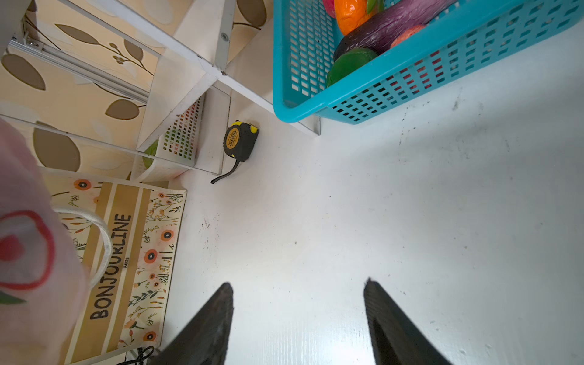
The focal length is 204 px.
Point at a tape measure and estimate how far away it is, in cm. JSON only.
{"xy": [240, 139], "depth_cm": 39.2}
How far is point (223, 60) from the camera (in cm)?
19.1
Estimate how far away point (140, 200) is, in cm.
52.4
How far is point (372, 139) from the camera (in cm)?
24.3
